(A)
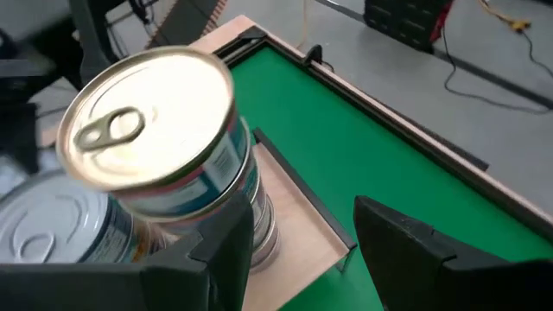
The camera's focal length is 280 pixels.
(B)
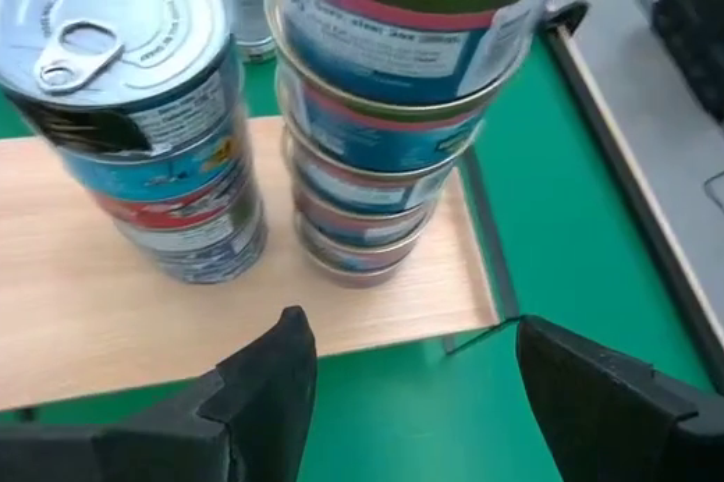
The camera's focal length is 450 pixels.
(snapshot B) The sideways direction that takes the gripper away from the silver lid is right.
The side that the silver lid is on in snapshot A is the left.
